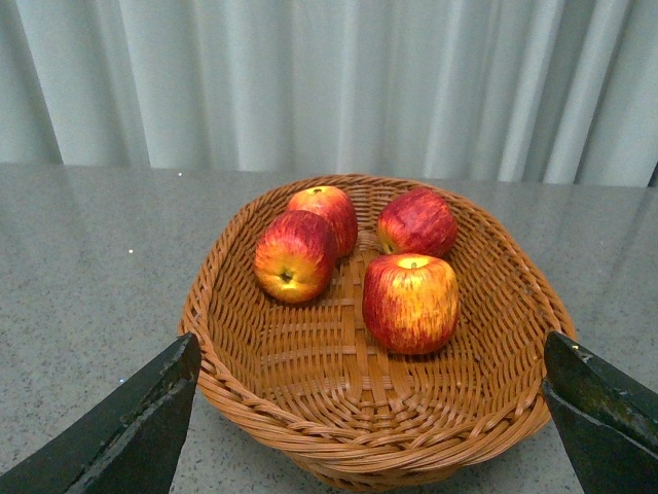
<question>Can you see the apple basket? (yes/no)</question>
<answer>yes</answer>
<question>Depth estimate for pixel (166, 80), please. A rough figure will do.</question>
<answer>around 62 cm</answer>
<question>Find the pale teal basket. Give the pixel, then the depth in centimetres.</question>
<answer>no pale teal basket in this image</answer>
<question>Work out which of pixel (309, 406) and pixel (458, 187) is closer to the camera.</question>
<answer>pixel (309, 406)</answer>
